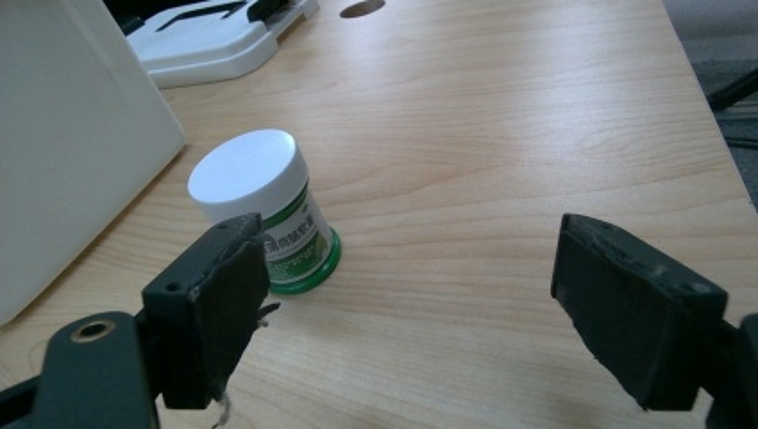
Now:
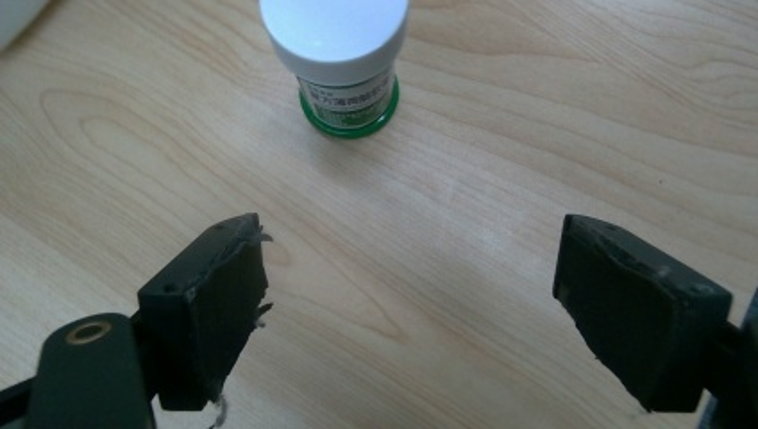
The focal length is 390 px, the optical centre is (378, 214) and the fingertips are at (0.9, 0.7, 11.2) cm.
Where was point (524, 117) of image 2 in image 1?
[456, 221]
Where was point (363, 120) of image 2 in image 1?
[308, 266]
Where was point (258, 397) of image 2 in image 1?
out of view
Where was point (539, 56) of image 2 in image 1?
[450, 179]
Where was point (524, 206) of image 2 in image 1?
[487, 291]
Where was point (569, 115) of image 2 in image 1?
[494, 206]
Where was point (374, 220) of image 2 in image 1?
[338, 358]
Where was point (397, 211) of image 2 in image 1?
[361, 340]
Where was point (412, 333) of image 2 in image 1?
out of view
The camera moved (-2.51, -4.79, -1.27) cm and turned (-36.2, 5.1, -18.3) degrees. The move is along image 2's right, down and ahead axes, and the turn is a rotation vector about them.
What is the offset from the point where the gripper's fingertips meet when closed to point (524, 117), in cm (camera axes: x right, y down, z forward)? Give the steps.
Match in image 1: (456, 221)
Lens distortion: small
With the camera's turn undone = (456, 221) rotated by (36.2, -5.1, 18.3) degrees = (469, -27)
Shift in y = -27 − 117 = -144 px
Pixels from centre = -27 − 214 = -241 px
Depth = (focal length × move down − pixels from centre × move ahead) / shift = (390 × (-4.79) − (-241) × (-1.27)) / (-144) = (-1868.1 − 306.07) / (-144) = -2174.17 / (-144) = 15.1 cm
Right of the camera = (x − centre x) × depth / focal length = (524 − 378) × 15.1 / 390 = 5.7 cm
Down from the camera = (y − centre y) × depth / focal length = (117 − 214) × 15.1 / 390 = -3.8 cm
Offset = (right, down, depth) − fingertips = (5.7, -3.8, 15.1) − (0.9, 0.7, 11.2) = (4.8, -4.5, 3.9) cm
Would closing now pinch that exact spot? no
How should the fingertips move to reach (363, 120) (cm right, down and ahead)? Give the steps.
Match in image 1: (308, 266)
Lens distortion: small
With the camera's turn undone = (308, 266) rotated by (36.2, -5.1, 18.3) degrees = (287, -34)
Shift in y = -34 − 120 = -154 px
Pixels from centre = -34 − 214 = -248 px
Depth = (focal length × move down − pixels from centre × move ahead) / shift = (390 × (-4.79) − (-248) × (-1.27)) / (-154) = (-1868.1 − 314.96) / (-154) = -2183.06 / (-154) = 14.2 cm
Right of the camera = (x − centre x) × depth / focal length = (363 − 378) × 14.2 / 390 = -0.5 cm
Down from the camera = (y − centre y) × depth / focal length = (120 − 214) × 14.2 / 390 = -3.4 cm
Offset = (right, down, depth) − fingertips = (-0.5, -3.4, 14.2) − (0.9, 0.7, 11.2) = (-1.4, -4.1, 3.0) cm
Would closing now pinch that exact spot? no
